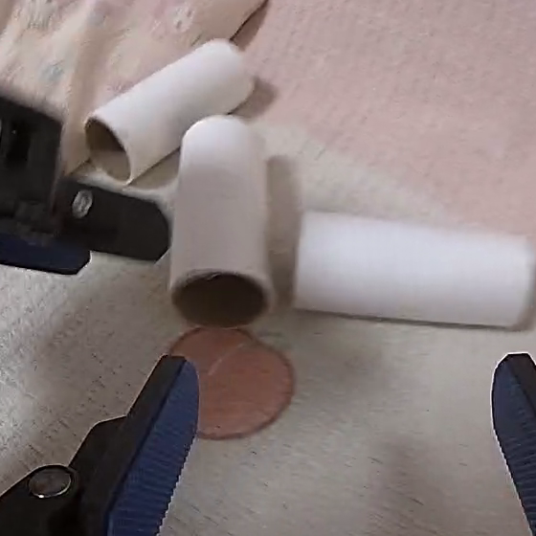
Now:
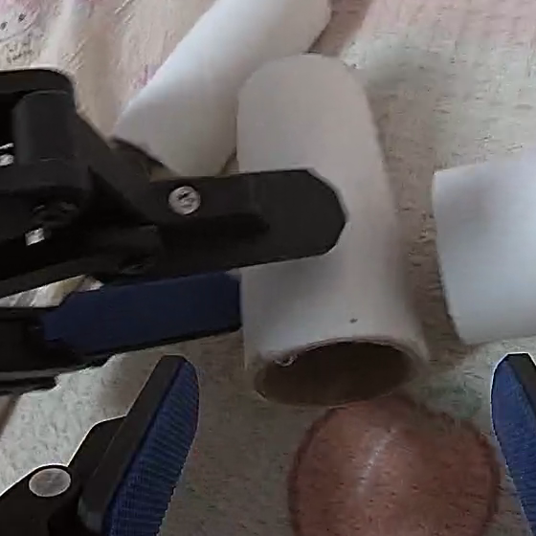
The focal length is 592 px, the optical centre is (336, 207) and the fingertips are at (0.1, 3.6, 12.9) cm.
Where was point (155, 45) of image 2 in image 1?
[131, 67]
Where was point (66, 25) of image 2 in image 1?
[80, 21]
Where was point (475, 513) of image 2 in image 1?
[278, 400]
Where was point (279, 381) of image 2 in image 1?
[181, 295]
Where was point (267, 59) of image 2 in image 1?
[208, 110]
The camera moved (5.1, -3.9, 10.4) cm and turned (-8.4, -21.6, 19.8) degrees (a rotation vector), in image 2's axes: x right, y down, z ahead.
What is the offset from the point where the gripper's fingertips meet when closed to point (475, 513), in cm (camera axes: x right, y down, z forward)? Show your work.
Match in image 1: (278, 400)
Lens distortion: too large to triangulate
Depth by eye ≈ 12.0 cm
Right of the camera ≈ 3.2 cm
Down from the camera ≈ 7.0 cm
Offset = (right, down, depth) - fingertips = (3.2, 7.0, 12.0) - (0.1, 3.6, 12.9) = (3.1, 3.4, -0.9) cm
Between the fingers? no
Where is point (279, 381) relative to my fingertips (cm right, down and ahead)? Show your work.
Match in image 1: (181, 295)
Lens distortion: small
Corrected for the turn = (181, 295) rotated by (8.4, 21.6, -19.8) degrees = (427, 215)
Shift in y = 215 - 381 = -166 px
Pixels from centre = 215 - 207 = 8 px
Depth = (focal length * move down - pixels from centre * move ahead) / shift = (592 * (-3.9) - 8 * 10.4) / (-166) = (-2308.8 - 83.2) / (-166) = -2392 / (-166) = 14.4 cm
Right of the camera ≈ -1.4 cm
Down from the camera ≈ 4.4 cm
Offset = (right, down, depth) - fingertips = (-1.4, 4.4, 14.4) - (0.1, 3.6, 12.9) = (-1.5, 0.8, 1.5) cm
Between the fingers? maybe
